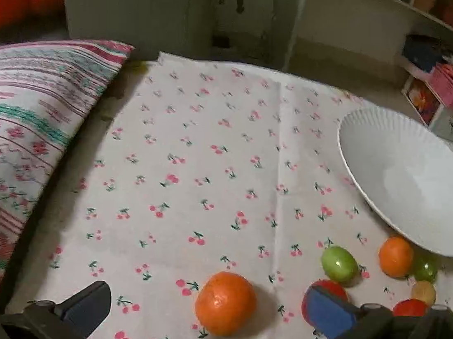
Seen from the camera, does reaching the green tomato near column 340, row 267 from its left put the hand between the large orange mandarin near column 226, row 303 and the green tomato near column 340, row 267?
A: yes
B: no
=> A
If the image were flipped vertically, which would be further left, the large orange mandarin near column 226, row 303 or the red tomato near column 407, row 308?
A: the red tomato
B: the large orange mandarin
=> B
